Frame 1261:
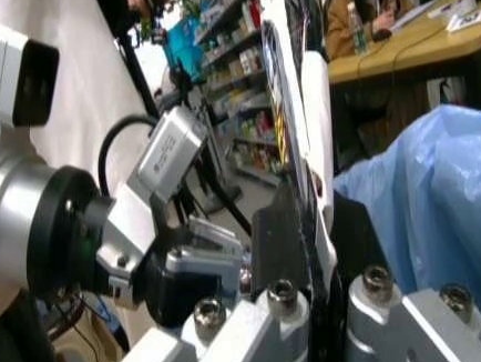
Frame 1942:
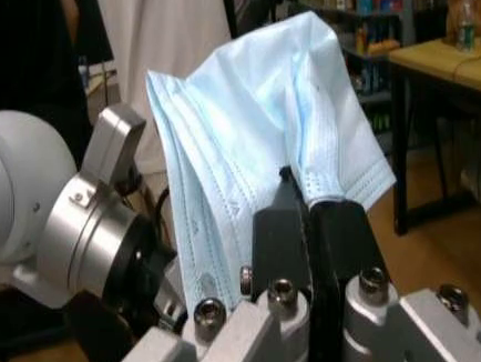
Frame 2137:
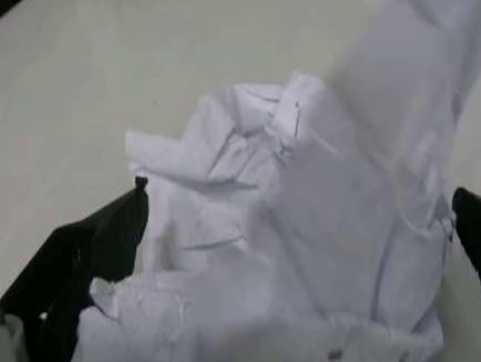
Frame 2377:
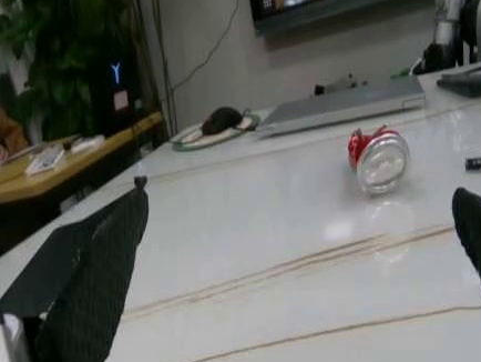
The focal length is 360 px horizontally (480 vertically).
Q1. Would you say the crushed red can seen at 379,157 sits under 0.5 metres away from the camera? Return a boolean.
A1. True

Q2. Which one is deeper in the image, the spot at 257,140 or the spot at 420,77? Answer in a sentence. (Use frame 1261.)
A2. The spot at 257,140 is more distant.

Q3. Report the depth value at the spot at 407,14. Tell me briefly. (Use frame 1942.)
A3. Approximately 2.34 metres.

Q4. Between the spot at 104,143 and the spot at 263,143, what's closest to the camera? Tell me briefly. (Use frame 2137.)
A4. The spot at 263,143, I think.

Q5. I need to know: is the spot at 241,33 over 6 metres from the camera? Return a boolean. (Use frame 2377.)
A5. False

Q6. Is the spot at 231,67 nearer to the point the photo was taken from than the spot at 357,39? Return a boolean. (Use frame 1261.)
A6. False

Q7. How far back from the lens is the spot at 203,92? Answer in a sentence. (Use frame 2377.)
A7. Its depth is about 2.75 metres.

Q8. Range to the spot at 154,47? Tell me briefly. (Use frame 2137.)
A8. 0.26 metres or so.

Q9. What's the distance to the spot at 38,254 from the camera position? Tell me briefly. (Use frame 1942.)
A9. Looks like 0.30 metres.

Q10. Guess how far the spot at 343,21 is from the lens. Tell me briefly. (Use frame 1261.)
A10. Roughly 1.83 metres from the viewpoint.

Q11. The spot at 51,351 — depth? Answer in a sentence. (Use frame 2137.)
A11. The spot at 51,351 sits about 0.07 metres away.

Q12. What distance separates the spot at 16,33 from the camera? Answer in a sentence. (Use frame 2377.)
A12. I'd say 2.40 metres.

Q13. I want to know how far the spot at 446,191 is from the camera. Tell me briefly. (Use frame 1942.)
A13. 1.96 metres, roughly.

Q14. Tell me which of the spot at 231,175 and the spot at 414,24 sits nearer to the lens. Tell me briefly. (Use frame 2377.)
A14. The spot at 231,175, by the look of it.

